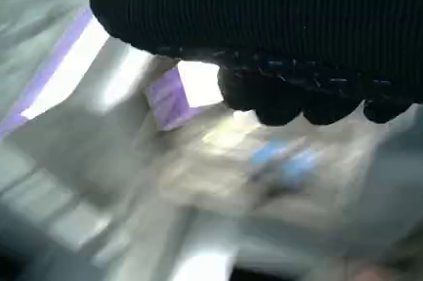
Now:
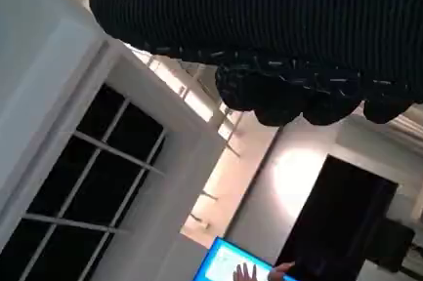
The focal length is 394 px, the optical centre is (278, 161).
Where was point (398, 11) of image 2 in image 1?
on the gripper
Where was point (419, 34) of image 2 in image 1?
on the gripper
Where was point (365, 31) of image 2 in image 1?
on the gripper
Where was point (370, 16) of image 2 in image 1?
on the gripper
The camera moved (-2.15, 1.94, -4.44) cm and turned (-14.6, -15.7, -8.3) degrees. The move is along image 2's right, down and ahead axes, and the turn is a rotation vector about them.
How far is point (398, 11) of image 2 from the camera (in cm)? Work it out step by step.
Same point in image 1: it moves with the camera, so can't triangulate
Estimated depth ≈ 6.2 cm
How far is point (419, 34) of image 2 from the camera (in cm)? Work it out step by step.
Same point in image 1: it moves with the camera, so can't triangulate
Estimated depth ≈ 6.3 cm
